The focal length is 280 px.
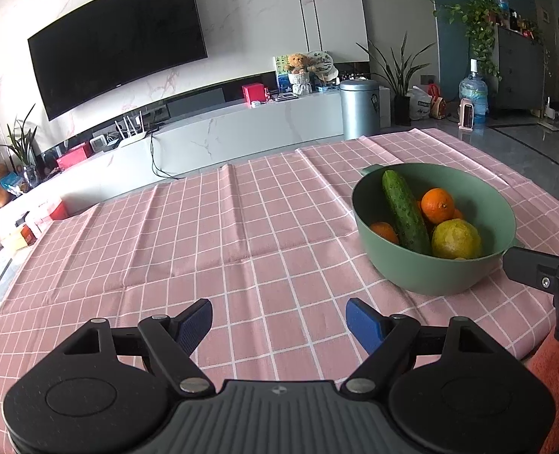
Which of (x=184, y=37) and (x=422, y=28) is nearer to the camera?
(x=184, y=37)

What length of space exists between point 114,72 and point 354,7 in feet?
5.683

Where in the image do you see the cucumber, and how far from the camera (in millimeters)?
(404,210), 304 millimeters

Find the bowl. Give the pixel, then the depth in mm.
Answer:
(428, 275), 224 mm

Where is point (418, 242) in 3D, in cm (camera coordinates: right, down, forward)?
(15.2, 1.6, 28.2)

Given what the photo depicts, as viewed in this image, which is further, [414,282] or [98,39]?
[98,39]

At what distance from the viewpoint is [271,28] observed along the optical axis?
1574mm

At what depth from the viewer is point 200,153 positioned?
1704 mm

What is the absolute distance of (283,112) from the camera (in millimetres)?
1697

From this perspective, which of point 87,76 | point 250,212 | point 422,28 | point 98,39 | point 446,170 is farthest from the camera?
point 422,28

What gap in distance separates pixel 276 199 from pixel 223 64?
63.41 inches

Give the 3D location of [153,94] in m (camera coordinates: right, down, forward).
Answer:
(-0.849, -0.908, 1.633)

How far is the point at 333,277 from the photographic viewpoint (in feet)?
1.050

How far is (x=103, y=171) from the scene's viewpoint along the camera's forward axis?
1.569 metres

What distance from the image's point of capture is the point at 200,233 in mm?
436

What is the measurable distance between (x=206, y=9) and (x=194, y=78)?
500 millimetres

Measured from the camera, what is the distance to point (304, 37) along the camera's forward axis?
1655mm

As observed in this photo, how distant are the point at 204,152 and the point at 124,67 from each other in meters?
0.804

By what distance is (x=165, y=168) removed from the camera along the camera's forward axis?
169.6 centimetres
